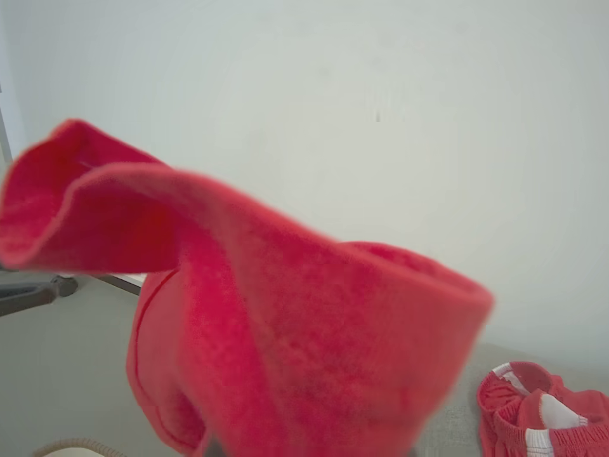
please estimate depth for pixel (603, 188)
a: 41 cm b: 22 cm
Answer: a
Order pixel (606, 118) and pixel (195, 39) by distance to the camera: which is closest?
a: pixel (606, 118) b: pixel (195, 39)
Answer: a
What distance separates pixel (261, 143) from the camera?
a: 253 cm b: 59 cm c: 96 cm d: 156 cm
Answer: b
how far apart pixel (261, 143) and pixel (571, 265)
a: 57 cm b: 133 cm c: 87 cm
Answer: a
Camera distance of pixel (2, 141)?
a: 136 cm b: 78 cm
Answer: b
